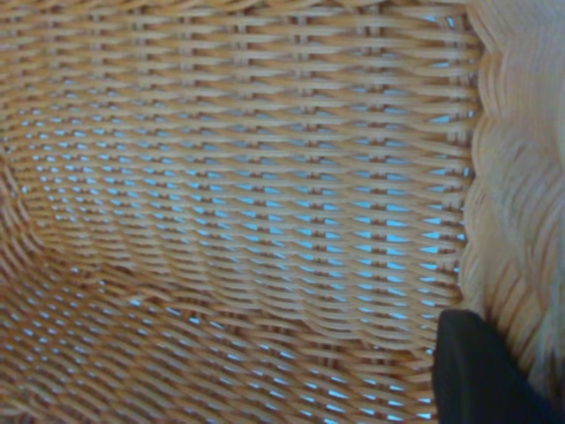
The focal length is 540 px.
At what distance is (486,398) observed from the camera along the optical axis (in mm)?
86

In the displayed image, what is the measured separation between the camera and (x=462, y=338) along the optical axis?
0.353 feet

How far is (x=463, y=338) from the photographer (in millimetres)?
108

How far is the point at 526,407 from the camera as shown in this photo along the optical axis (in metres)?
0.083
